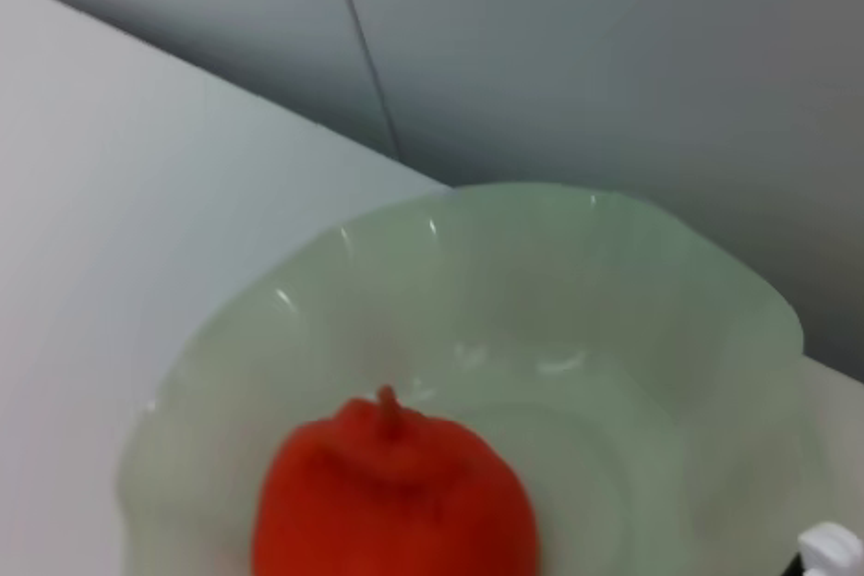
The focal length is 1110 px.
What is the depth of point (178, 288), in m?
0.486
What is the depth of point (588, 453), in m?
0.391
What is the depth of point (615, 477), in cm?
38.2
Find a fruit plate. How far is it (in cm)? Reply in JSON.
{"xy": [564, 320], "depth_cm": 41.6}
